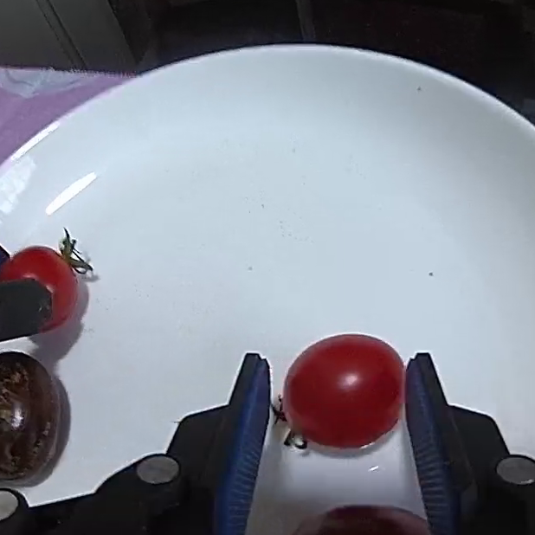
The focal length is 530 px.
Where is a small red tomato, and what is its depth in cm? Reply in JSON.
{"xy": [345, 386], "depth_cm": 12.2}
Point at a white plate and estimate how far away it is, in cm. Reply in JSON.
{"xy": [279, 198], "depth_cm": 19.9}
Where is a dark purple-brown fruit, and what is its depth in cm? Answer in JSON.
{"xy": [9, 409], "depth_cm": 13.6}
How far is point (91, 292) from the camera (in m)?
0.187
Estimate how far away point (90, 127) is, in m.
0.208
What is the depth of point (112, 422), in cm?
15.6
